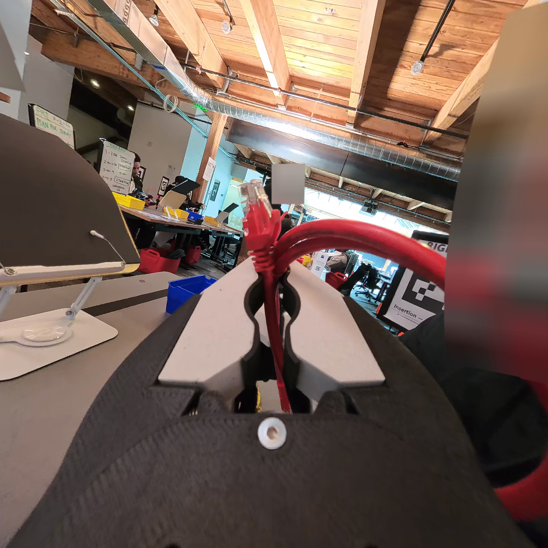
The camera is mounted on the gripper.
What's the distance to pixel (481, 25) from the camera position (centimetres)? I'd estimate 215.0 centimetres.
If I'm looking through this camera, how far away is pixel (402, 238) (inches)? 3.1 inches or so.
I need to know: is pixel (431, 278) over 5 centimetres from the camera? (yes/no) Yes.
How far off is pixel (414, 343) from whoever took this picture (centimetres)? Roughly 42.9 centimetres from the viewpoint.
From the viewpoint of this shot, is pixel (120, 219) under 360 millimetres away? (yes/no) No.
